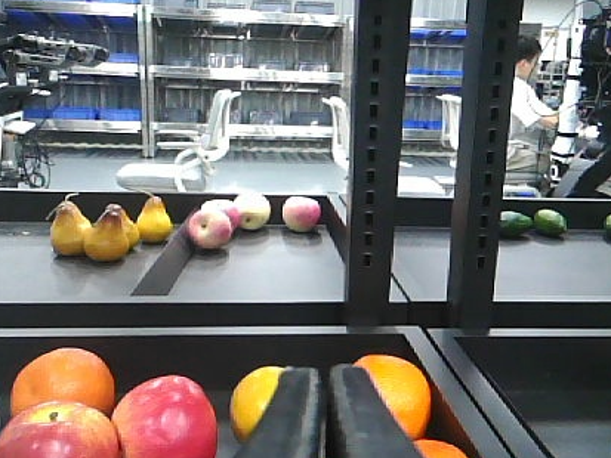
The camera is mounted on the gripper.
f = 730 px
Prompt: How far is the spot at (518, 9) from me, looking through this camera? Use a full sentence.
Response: The image puts the spot at (518, 9) at a depth of 76.1 centimetres.

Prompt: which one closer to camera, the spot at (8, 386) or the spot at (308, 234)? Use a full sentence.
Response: Of the spot at (8, 386) and the spot at (308, 234), the shallower in depth is the spot at (8, 386).

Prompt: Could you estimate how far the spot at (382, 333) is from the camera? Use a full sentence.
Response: From the lens, the spot at (382, 333) is about 87.5 centimetres away.

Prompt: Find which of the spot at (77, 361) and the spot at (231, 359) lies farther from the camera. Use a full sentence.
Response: Between the spot at (231, 359) and the spot at (77, 361), the one that lies farther from the camera is the spot at (231, 359).

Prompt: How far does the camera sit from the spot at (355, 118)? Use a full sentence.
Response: The image puts the spot at (355, 118) at a depth of 76.9 centimetres.

